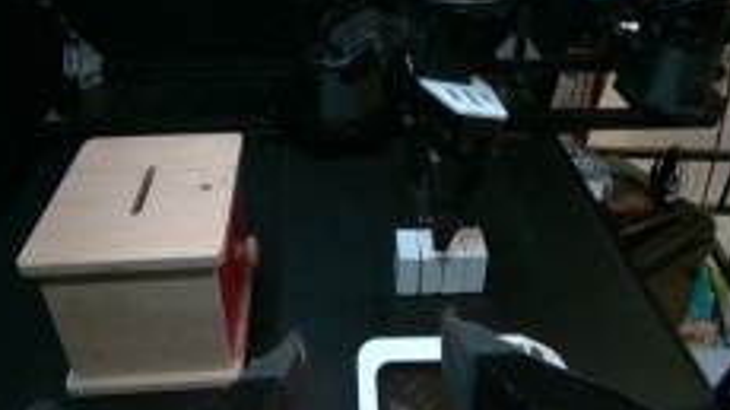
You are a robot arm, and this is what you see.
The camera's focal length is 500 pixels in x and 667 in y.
1. Is the width of the wooden box above 0.09 m?
yep
